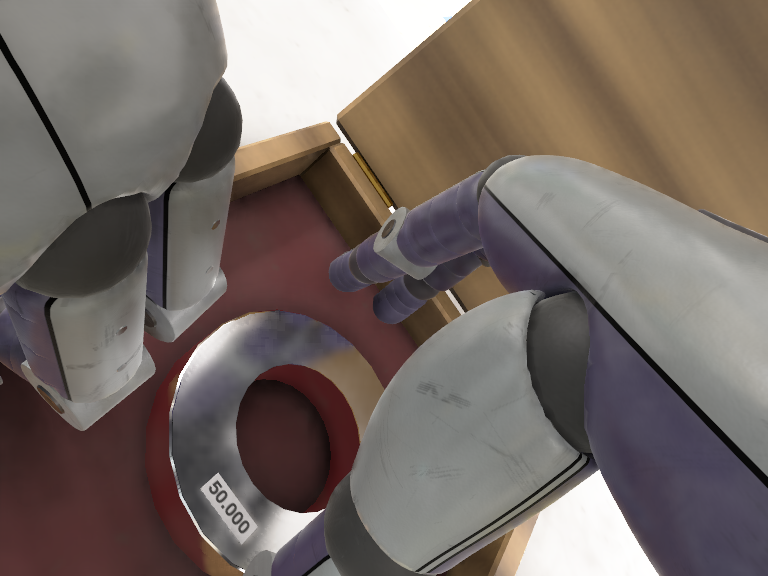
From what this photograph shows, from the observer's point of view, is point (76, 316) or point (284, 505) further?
point (284, 505)

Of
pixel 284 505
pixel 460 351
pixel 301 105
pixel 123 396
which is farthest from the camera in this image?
pixel 301 105

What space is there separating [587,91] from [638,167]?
0.122ft

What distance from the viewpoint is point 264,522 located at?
0.169 m

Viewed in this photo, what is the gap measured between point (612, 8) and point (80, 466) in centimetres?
24.2

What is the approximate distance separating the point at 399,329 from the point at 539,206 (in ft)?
0.580

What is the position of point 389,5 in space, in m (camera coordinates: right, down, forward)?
(0.008, -0.398, 0.797)

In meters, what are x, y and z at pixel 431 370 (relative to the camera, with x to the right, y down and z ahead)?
(0.007, 0.013, 0.089)

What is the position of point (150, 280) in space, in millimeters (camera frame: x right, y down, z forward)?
(-44, -1, 106)

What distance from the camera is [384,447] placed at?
94 mm

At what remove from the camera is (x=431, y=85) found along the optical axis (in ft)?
0.810

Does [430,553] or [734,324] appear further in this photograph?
[430,553]

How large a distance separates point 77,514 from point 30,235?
0.403ft

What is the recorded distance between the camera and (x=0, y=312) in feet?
0.417

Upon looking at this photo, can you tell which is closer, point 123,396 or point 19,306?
point 19,306

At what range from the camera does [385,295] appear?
0.734 feet

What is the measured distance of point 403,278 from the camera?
21.9cm

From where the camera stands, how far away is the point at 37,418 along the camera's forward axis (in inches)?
6.14

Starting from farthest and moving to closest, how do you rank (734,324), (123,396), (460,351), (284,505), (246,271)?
(246,271) → (284,505) → (123,396) → (460,351) → (734,324)

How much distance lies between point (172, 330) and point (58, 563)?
0.079 m

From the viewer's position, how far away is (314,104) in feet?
1.046

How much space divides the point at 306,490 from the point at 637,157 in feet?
0.603

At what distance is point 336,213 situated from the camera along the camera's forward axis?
0.270 m
